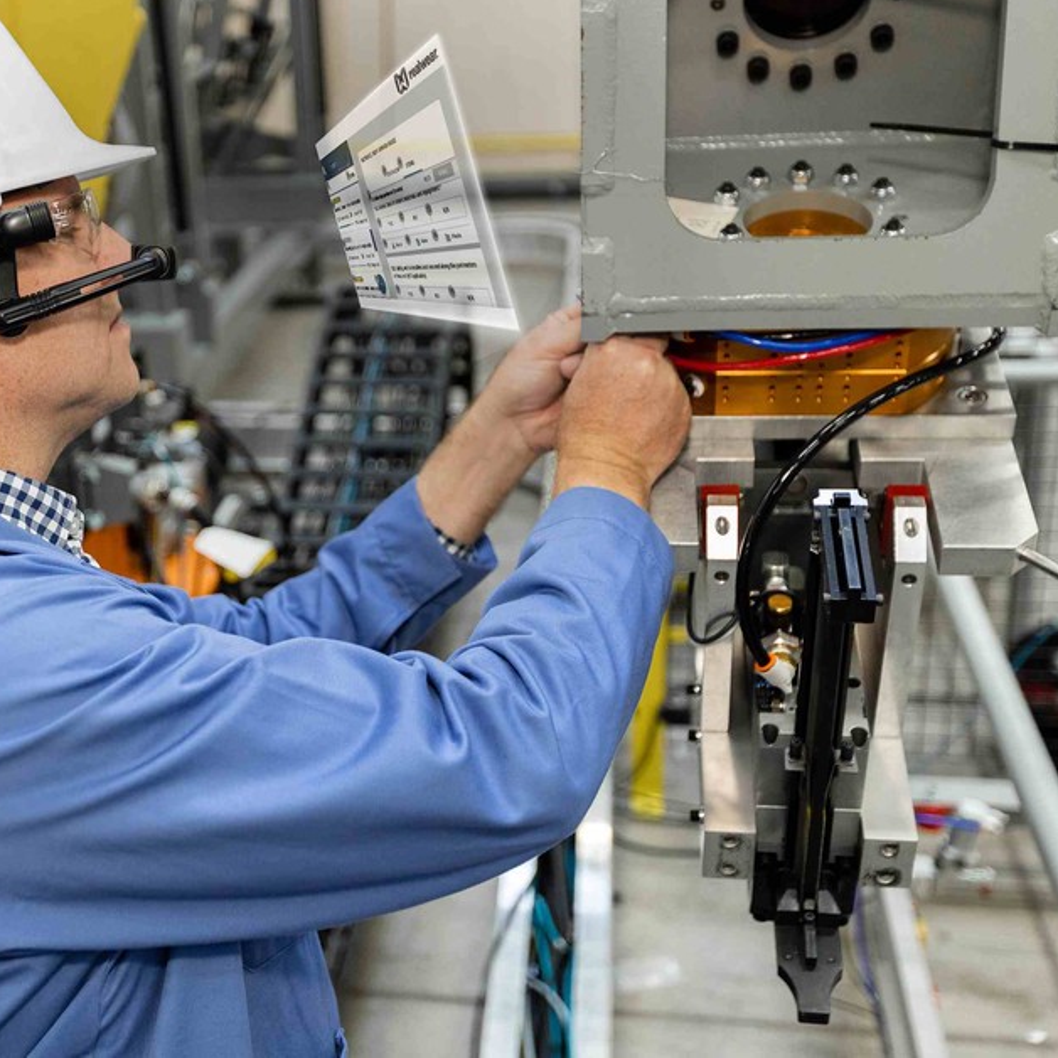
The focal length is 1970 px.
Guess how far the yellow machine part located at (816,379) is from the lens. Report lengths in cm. About 128.6 centimetres from the camera.
